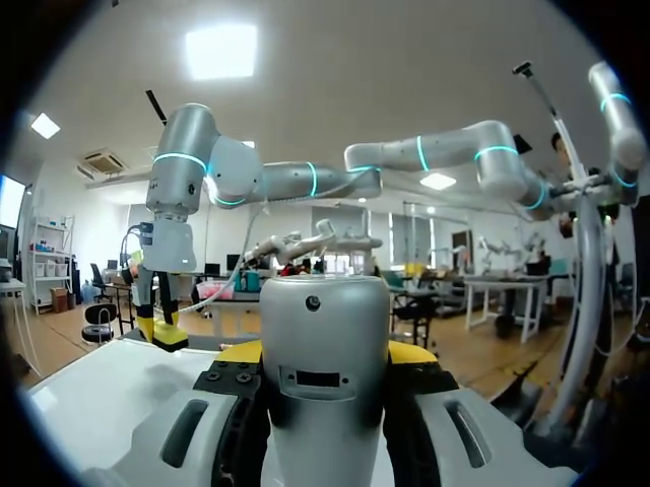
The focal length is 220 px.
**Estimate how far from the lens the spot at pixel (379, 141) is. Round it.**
104 in

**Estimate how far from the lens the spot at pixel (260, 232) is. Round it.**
174 in

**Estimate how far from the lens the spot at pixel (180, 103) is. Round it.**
58 in

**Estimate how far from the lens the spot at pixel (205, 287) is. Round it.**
46 in

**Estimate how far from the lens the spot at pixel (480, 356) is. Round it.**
65 in

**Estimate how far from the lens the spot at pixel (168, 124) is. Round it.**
9 in

